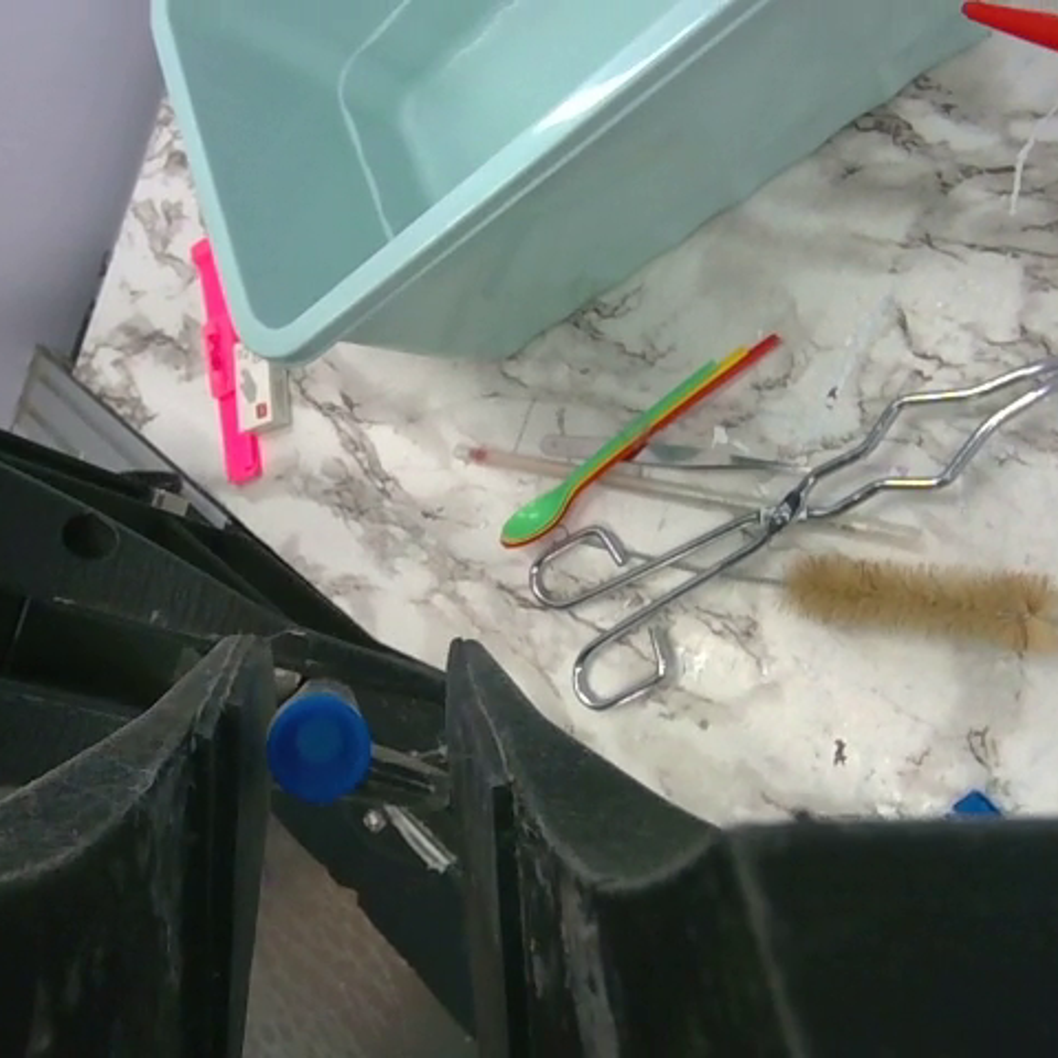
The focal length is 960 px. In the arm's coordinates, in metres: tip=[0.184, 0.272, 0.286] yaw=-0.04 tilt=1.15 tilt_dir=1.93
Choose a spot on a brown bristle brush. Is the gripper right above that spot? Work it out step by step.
Brown bristle brush: pixel (856, 594)
Where the gripper would land: (865, 651)
Offset right in the picture ≈ -0.001 m
Offset up in the picture ≈ 0.021 m
Picture right, in the arm's axes = (cos(yaw), sin(yaw)) = (cos(-0.04), sin(-0.04)) = (0.999, -0.040)
Picture up, in the arm's axes = (-sin(yaw), cos(yaw)) = (0.040, 0.999)
Move = offset right × picture right + offset up × picture up = -0.001 × (0.999, -0.040) + 0.021 × (0.040, 0.999) = (0.000, 0.021) m
Target = tip + move = (0.184, 0.272) + (0.000, 0.021) = (0.184, 0.293) m
Distance to move = √(0.000² + 0.021²) = 0.021 m
Lined up (within 0.02 m)? 0.021 ≥ 0.02, so no
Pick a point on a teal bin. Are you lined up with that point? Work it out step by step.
Teal bin: pixel (355, 93)
Where the gripper would land: (865, 651)
Offset right in the picture ≈ -0.208 m
Offset up in the picture ≈ 0.286 m
Picture right, in the arm's axes = (cos(yaw), sin(yaw)) = (cos(-0.04), sin(-0.04)) = (0.999, -0.040)
Picture up, in the arm's axes = (-sin(yaw), cos(yaw)) = (0.040, 0.999)
Move = offset right × picture right + offset up × picture up = -0.208 × (0.999, -0.040) + 0.286 × (0.040, 0.999) = (-0.196, 0.294) m
Target = tip + move = (0.184, 0.272) + (-0.196, 0.294) = (-0.012, 0.566) m
Distance to move = √((-0.196)² + 0.294²) = 0.353 m
Lined up (within 0.02 m)? 0.353 ≥ 0.02, so no
